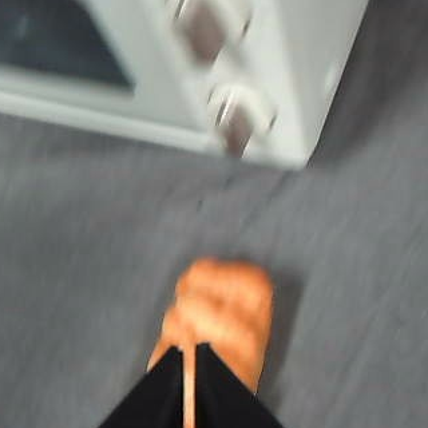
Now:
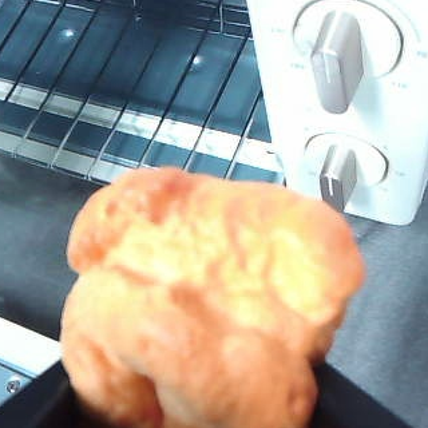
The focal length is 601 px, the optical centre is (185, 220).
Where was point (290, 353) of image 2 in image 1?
moved
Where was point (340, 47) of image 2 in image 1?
[197, 9]
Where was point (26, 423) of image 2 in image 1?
on the gripper
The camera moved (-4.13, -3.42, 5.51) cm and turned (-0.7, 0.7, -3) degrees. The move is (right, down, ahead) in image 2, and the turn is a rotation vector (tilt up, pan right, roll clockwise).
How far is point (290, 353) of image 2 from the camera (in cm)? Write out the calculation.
Same point in image 1: it moved, so can't triangulate
Estimated depth ~ 9.4 cm
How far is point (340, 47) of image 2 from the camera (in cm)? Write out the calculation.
Same point in image 1: (197, 9)
Lens distortion: small
With the camera's turn undone = (197, 9) rotated by (0.7, -0.7, 3) degrees = (201, 2)
Parallax in x = 201 - 340 = -139 px
Pixels from centre = 201 - 185 = 16 px
Depth = (focal length * move right - pixels from centre * move ahead) / parallax = (601 * (-4.13) - 16 * 5.51) / (-139) = (-2482.13 - 88.16) / (-139) = -2570.29 / (-139) = 18.5 cm
